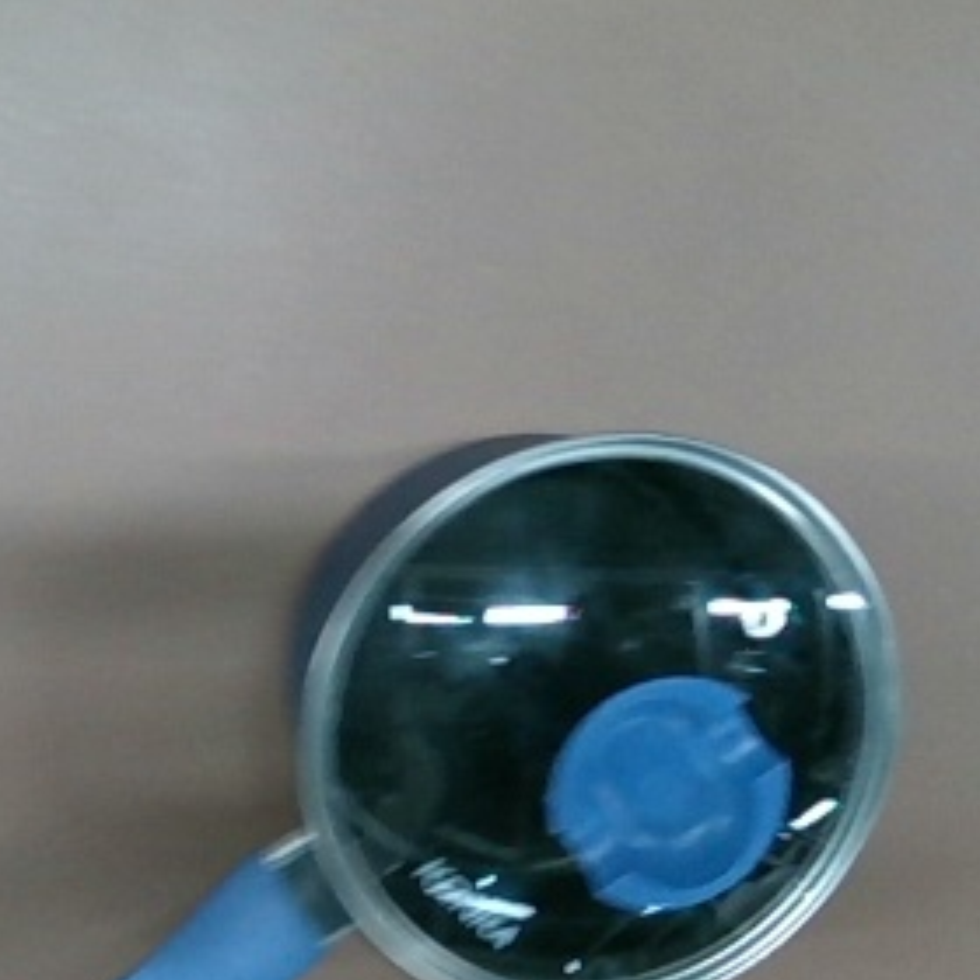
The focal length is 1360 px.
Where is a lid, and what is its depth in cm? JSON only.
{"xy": [708, 715], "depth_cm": 33.1}
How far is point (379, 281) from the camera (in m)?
0.424
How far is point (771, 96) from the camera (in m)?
0.426
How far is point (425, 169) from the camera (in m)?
0.417
